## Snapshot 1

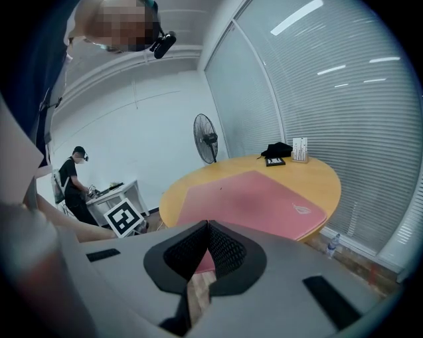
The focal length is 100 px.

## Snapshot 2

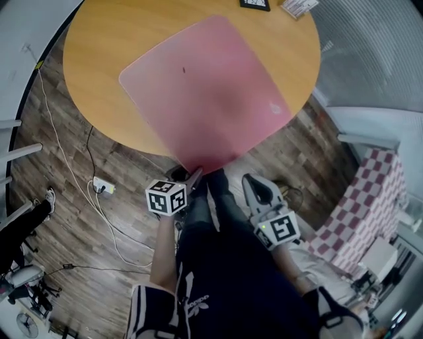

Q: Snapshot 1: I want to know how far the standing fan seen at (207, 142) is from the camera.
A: 1.47 metres.
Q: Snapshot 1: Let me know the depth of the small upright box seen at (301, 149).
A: 0.45 metres.
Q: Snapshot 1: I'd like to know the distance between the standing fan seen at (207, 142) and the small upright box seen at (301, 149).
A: 1.20 metres.
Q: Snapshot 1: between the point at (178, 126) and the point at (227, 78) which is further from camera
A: The point at (178, 126).
